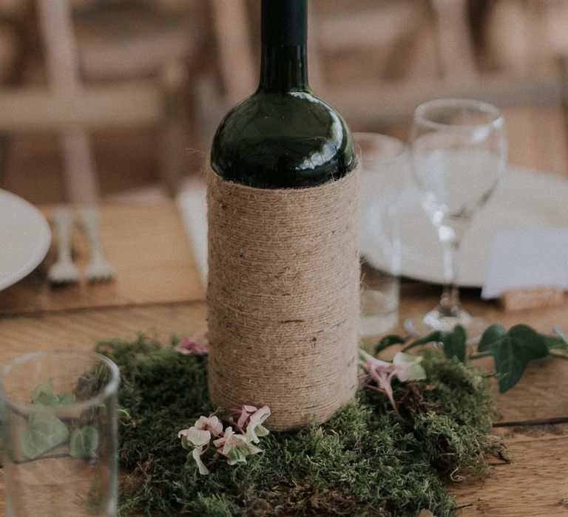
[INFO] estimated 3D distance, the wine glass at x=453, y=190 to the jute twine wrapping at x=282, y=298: 20.9 cm
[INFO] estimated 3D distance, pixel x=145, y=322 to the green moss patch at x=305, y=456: 22.5 cm
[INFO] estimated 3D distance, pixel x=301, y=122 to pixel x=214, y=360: 15.5 cm
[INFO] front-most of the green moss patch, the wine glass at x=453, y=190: the green moss patch
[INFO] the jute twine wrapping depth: 70.2 cm
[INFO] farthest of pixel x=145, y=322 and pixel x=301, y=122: pixel x=145, y=322
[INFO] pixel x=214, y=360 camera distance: 73.8 cm
